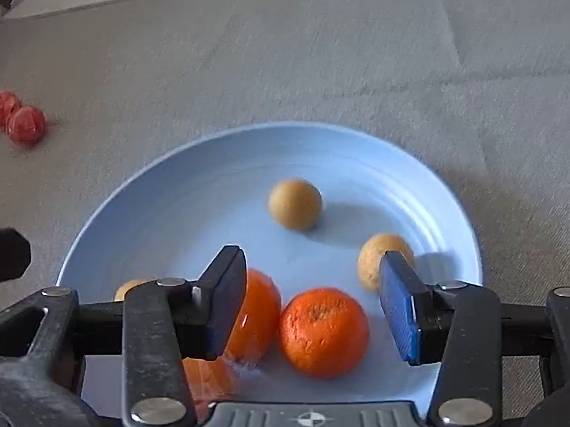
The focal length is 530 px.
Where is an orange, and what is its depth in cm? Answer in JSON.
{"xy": [323, 326], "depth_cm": 19.6}
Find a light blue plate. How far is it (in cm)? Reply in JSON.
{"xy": [196, 200], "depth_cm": 29.1}
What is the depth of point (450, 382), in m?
0.065
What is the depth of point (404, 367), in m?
0.202
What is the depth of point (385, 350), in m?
0.210
